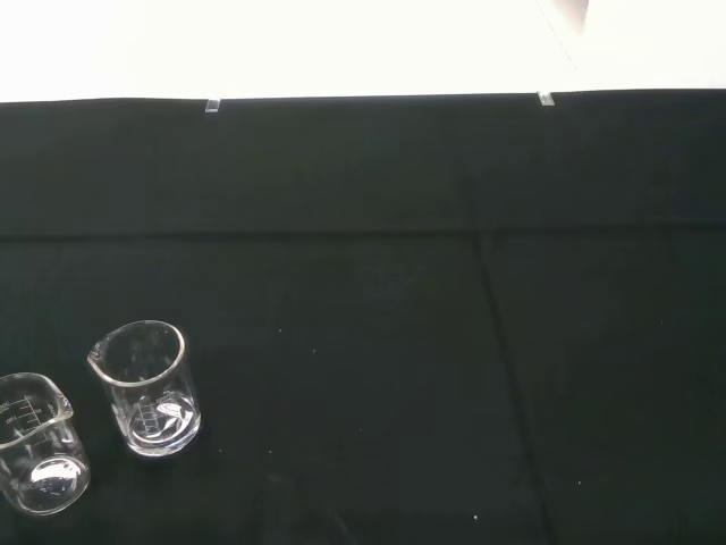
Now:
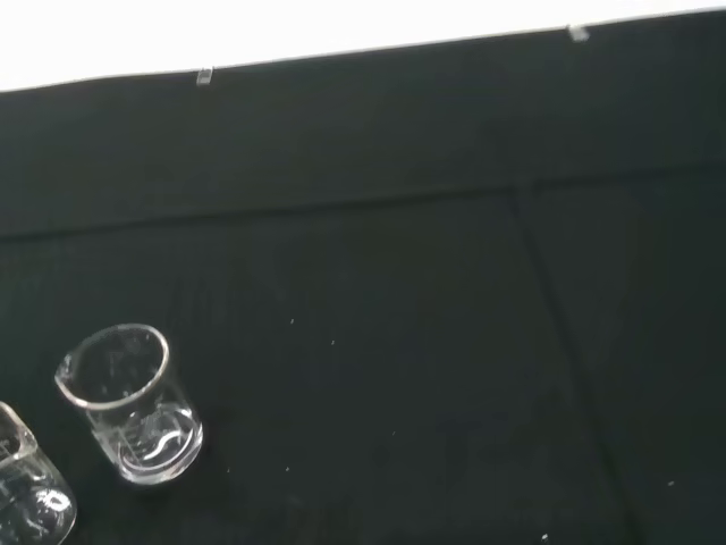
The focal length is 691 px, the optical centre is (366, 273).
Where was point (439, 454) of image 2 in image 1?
[396, 448]
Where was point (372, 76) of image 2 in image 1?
[362, 121]
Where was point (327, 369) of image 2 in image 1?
[307, 373]
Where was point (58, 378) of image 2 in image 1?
[90, 359]
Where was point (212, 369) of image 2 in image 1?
[209, 365]
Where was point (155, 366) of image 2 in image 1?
[170, 357]
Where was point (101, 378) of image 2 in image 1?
[124, 362]
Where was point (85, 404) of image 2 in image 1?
[111, 381]
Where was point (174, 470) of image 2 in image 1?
[174, 446]
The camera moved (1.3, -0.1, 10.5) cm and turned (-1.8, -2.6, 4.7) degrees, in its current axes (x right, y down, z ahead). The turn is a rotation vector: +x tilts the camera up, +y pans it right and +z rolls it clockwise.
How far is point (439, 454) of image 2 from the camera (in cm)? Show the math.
Same point in image 1: (396, 448)
Lens distortion: small
Corrected for the turn = (396, 448) rotated by (1.8, 2.6, -4.7) degrees = (440, 421)
Shift in y = 421 - 454 = -33 px
Pixels from centre = 421 - 273 = 148 px
Depth = (focal length * move down - pixels from centre * move ahead) / shift = (691 * (-0.1) - 148 * 10.5) / (-33) = (-69.1 - 1554) / (-33) = -1623.1 / (-33) = 49.2 cm
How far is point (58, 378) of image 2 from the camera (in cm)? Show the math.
Same point in image 1: (90, 359)
Lens distortion: small
Corrected for the turn = (90, 359) rotated by (1.8, 2.6, -4.7) degrees = (134, 356)
Shift in x = 134 - 58 = 76 px
Pixels from centre = 134 - 366 = -232 px
Depth = (focal length * move right - pixels from centre * move ahead) / shift = (691 * 1.3 - (-232) * 10.5) / 76 = (898.3 - (-2436)) / 76 = 3334.3 / 76 = 43.9 cm
